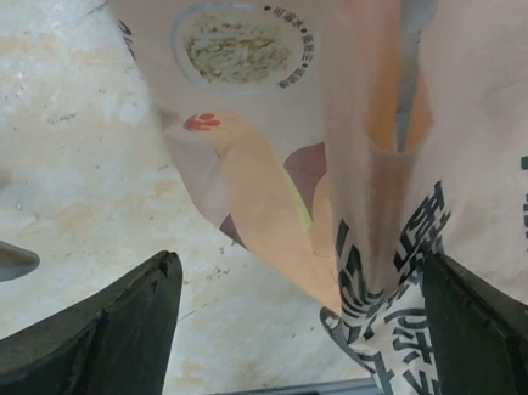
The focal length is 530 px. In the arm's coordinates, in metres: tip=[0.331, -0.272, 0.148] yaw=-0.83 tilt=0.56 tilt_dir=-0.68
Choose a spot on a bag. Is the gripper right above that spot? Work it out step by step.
Bag: pixel (455, 140)
Where the gripper would land: (144, 58)
Error right in the picture ~ 0.043 m
Error up in the picture ~ 0.031 m, ignoring height (the point only appears below the landing spot because of the viewpoint)
Picture right, in the arm's axes = (cos(yaw), sin(yaw)) = (cos(-0.83), sin(-0.83)) = (0.675, -0.738)
Picture up, in the arm's axes = (-sin(yaw), cos(yaw)) = (0.738, 0.675)
Move = error right * picture right + error up * picture up = 0.043 * (0.675, -0.738) + 0.031 * (0.738, 0.675) = (0.052, -0.011) m
New position = tip + move = (0.331, -0.272) + (0.052, -0.011) = (0.383, -0.283) m
Length of the move = sqrt(0.052**2 + (-0.011)**2) = 0.053 m
Lined up (within 0.02 m)? 0.053 >= 0.02, so no
